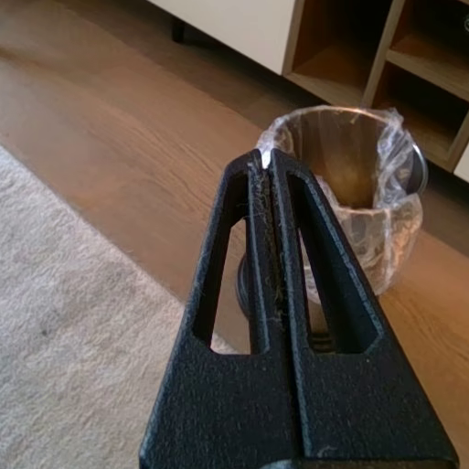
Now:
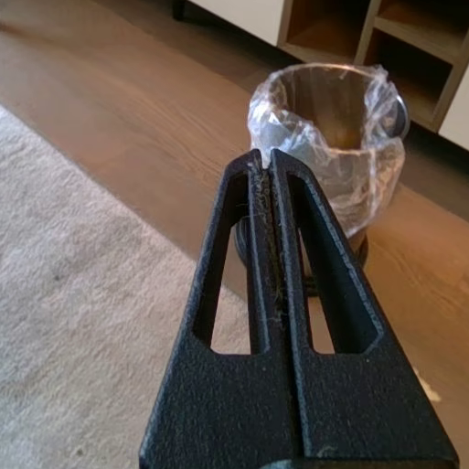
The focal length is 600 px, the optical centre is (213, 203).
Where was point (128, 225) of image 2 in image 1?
[122, 272]
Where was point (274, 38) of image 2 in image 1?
[279, 67]
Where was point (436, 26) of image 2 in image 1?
[453, 60]
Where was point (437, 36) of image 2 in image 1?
[454, 71]
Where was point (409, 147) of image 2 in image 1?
[420, 183]
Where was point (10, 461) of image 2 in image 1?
out of view
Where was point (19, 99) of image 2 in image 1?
[9, 129]
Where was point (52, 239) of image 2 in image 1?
[40, 287]
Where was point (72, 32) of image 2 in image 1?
[66, 55]
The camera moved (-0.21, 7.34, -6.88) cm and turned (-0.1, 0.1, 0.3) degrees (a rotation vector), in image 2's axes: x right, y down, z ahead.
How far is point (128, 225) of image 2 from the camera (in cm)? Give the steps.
Match in image 1: (122, 272)
Lens distortion: small
With the camera's turn undone = (122, 272) rotated by (0.1, -0.1, -0.3) degrees = (121, 271)
Shift in y = 271 - 225 = 46 px
Pixels from centre = 271 - 203 = 68 px
Depth = (focal length * move down - pixels from centre * move ahead) / shift = (600 * 7.34 - 68 * (-6.88)) / 46 = (4404 - (-467.84)) / 46 = 4871.84 / 46 = 105.9 cm
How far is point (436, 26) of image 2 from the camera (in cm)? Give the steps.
Match in image 1: (453, 60)
Lens distortion: small
With the camera's turn undone = (453, 60) rotated by (0.1, -0.1, -0.3) degrees = (451, 58)
Shift in y = 58 - 26 = 32 px
Pixels from centre = 58 - 203 = -145 px
Depth = (focal length * move down - pixels from centre * move ahead) / shift = (600 * 7.34 - (-145) * (-6.88)) / 32 = (4404 - 997.6) / 32 = 3406.4 / 32 = 106.5 cm
